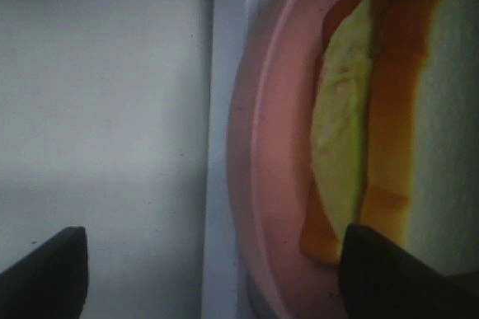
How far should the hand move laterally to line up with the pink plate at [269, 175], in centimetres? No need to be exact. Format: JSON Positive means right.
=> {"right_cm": 3}
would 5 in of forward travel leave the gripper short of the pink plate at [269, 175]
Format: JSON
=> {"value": false}
